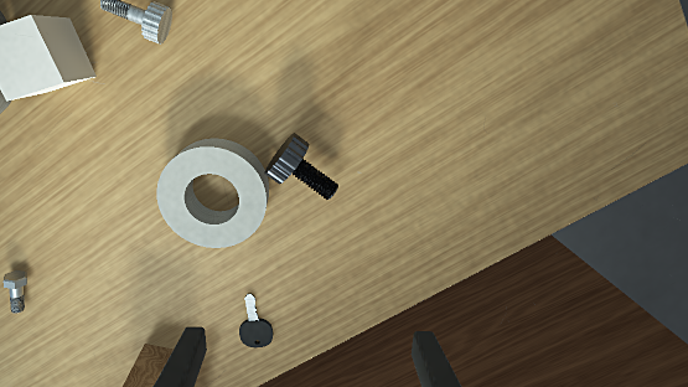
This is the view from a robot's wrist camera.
The key, left of the hand or right of it?
=> left
Find the left/right offset of the bolt near (16, 289) relative to the tips of the gripper. Give it in mm. No need to be exact.
=> left by 195 mm
What left/right and up/down correction puts the roll of tape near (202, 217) dead ahead of the jaws (mm)? No need to be exact.
=> left by 65 mm / up by 17 mm
Left or right: which way must the jaws travel to line up with the point at (124, 70)?
=> left
Distance of the bolt near (304, 169) from the gripper fingertips (mm)? No need to be exact.
=> 93 mm
